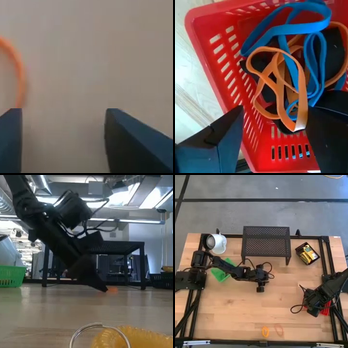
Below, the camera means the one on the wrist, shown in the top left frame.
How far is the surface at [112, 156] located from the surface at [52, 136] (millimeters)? 24
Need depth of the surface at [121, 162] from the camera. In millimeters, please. 93
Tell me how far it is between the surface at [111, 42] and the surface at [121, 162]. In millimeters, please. 51
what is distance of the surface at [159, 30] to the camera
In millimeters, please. 129
